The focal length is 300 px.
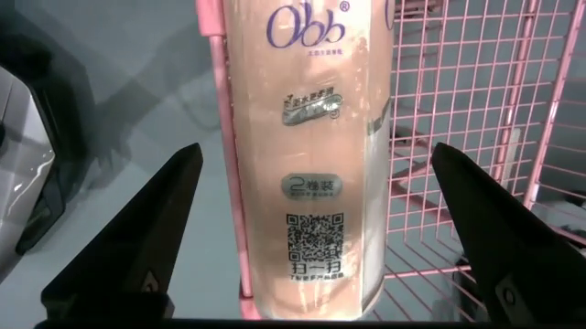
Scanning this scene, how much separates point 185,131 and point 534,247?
84.1 centimetres

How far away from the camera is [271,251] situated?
0.155m

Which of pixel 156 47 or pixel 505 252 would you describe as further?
pixel 156 47

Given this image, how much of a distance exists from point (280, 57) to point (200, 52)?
72.6 cm

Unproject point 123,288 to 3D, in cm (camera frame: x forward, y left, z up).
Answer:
(6.6, 3.6, -2.7)

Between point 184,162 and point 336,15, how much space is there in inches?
3.19

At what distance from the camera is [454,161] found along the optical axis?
0.111 metres

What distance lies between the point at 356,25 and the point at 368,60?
0.015m

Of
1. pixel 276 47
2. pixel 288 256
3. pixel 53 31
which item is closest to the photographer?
pixel 276 47

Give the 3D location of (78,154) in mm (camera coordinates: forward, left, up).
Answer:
(822, 576, 29)

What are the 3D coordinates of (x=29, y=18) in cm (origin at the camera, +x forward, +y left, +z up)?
(70.4, 60.3, 34.1)

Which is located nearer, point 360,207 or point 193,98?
point 360,207

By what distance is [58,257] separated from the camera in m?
0.925

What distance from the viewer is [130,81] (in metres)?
0.773

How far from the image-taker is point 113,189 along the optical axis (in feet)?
2.851

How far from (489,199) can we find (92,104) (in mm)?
912

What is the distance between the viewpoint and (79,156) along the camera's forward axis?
825mm

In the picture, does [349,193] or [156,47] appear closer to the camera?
[349,193]

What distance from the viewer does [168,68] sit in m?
0.771

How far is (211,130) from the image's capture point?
837mm

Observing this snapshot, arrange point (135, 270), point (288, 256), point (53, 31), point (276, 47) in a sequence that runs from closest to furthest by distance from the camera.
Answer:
1. point (135, 270)
2. point (276, 47)
3. point (288, 256)
4. point (53, 31)

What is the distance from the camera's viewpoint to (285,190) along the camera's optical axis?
14.0cm

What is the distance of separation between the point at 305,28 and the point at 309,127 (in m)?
0.039
